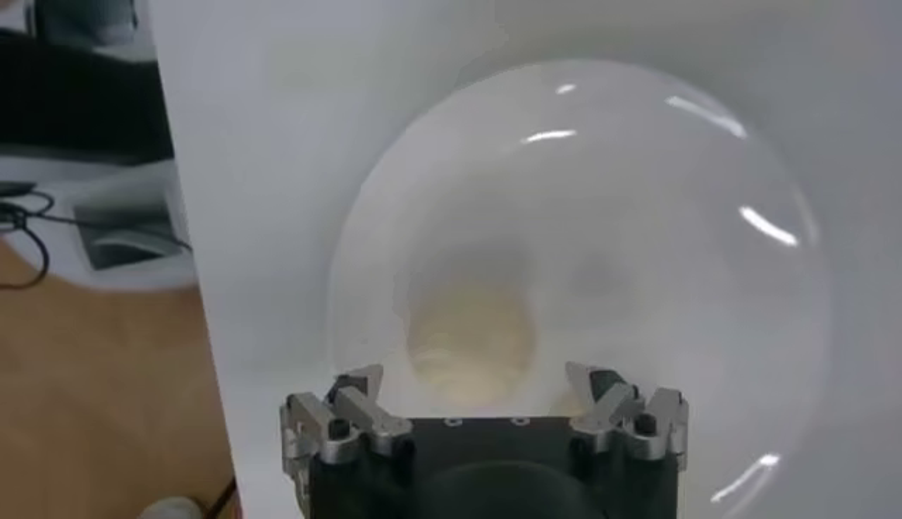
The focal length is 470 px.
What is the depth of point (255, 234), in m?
0.313
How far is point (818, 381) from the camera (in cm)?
30.6
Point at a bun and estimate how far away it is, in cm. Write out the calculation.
Pixel: (470, 339)
Opposite edges: (414, 327), (531, 360)
Apparent size = sqrt((531 - 414)^2 + (360 - 327)^2) = 122 px
True size ≈ 8.0 cm
Distance from the camera = focal length * true size / apparent size = 470 * 8.0 / 122 = 30.8 cm
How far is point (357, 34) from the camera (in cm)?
30.8
